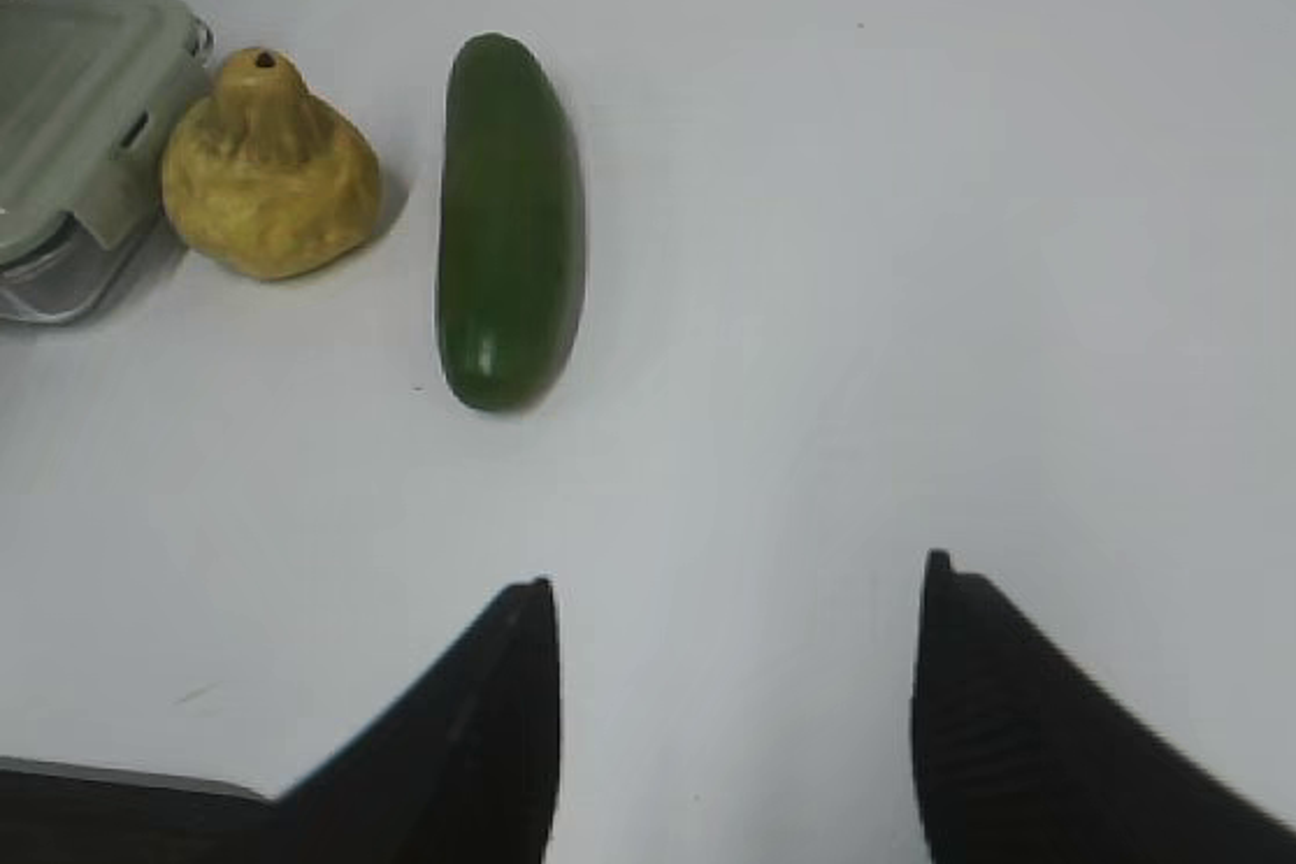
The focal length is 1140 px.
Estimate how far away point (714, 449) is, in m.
0.390
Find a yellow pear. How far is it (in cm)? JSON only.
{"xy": [270, 180], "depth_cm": 39.7}
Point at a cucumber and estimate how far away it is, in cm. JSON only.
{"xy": [507, 305], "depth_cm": 38.5}
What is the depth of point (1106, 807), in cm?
7.7
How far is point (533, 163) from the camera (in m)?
0.423
